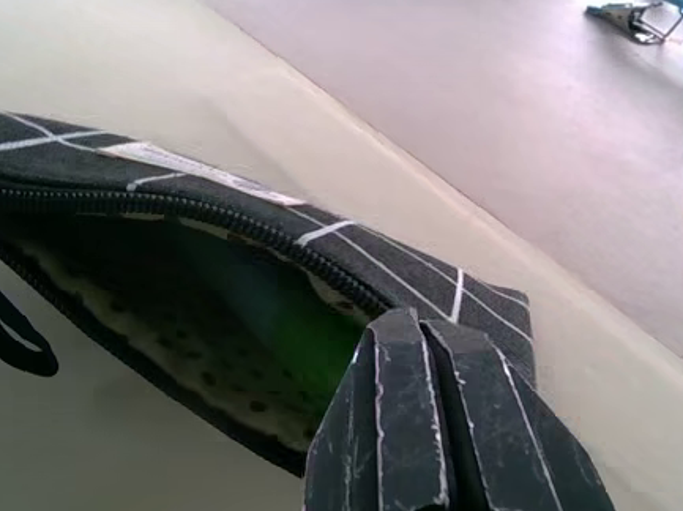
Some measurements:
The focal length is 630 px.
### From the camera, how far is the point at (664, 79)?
0.334 m

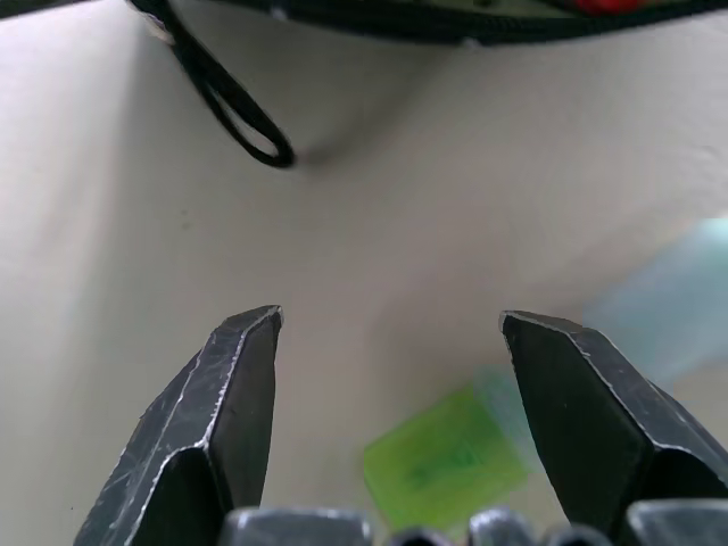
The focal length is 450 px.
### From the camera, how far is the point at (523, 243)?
0.123 m

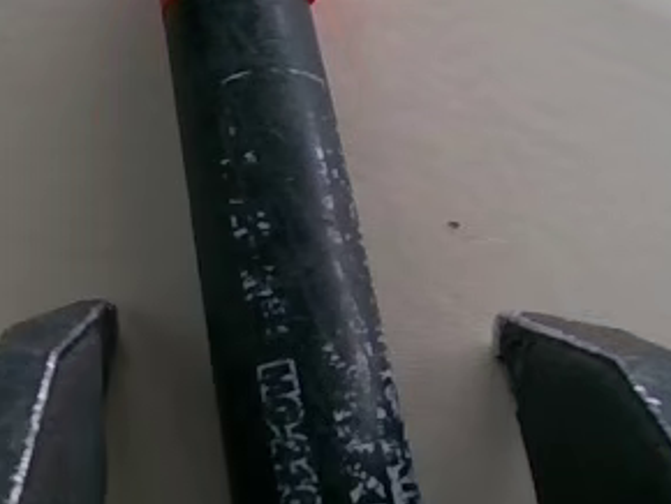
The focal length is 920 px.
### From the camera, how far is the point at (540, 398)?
0.093 m

